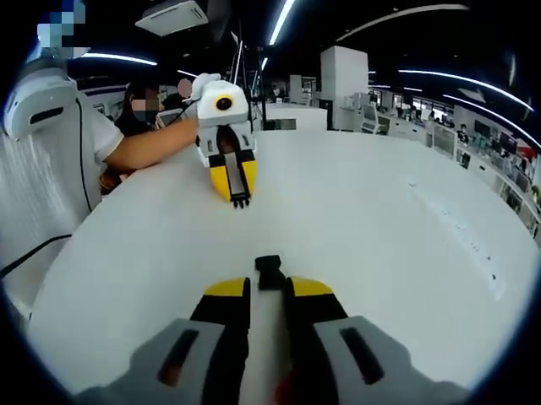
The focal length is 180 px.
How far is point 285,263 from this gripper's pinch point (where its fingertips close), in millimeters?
19

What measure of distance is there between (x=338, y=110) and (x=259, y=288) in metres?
4.56

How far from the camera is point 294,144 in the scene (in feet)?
1.51

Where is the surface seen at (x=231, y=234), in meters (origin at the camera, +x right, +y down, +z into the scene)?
(-0.040, 0.032, 0.179)

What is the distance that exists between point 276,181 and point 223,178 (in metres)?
0.09

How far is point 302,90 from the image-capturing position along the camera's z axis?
4665 mm

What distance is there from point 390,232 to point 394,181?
0.15 metres

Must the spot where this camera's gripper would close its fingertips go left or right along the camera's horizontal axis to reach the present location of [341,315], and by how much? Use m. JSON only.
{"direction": "right", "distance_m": 0.022}

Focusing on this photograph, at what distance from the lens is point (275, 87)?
4.70 m

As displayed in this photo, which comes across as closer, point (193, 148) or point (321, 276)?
point (321, 276)

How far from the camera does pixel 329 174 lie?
0.29m

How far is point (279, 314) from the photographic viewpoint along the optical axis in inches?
4.22

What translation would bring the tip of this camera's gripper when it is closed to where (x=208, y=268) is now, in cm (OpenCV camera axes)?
(-6.5, 0.1, 1.5)

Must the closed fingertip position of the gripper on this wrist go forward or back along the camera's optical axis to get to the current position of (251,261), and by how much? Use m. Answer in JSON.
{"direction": "forward", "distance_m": 0.022}

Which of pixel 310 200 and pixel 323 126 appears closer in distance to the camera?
pixel 310 200

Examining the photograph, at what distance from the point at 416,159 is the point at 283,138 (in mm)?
424

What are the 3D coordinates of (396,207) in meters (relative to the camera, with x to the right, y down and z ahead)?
(0.176, 0.004, 0.204)

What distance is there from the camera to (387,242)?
15.3 cm

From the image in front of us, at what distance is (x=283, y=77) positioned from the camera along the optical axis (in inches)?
176.83

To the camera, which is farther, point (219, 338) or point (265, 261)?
point (265, 261)

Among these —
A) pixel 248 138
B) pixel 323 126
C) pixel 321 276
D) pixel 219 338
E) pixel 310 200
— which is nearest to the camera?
pixel 219 338

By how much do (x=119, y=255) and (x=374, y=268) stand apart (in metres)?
0.27

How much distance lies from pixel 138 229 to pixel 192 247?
0.10 metres

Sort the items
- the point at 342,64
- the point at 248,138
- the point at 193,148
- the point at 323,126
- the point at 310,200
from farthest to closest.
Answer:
the point at 342,64
the point at 323,126
the point at 193,148
the point at 248,138
the point at 310,200

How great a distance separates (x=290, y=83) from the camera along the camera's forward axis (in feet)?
15.01

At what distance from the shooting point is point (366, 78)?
10.319 feet

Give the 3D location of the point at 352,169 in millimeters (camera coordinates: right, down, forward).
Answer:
(159, -67, 313)
